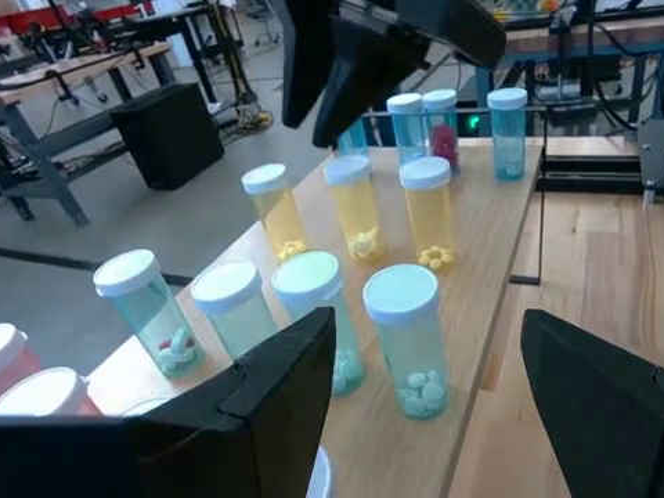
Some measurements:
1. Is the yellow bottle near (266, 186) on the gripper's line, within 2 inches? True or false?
False
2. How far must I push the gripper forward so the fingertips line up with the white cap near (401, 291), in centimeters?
4.3 centimeters
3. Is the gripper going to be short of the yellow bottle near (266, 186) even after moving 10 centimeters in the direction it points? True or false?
True
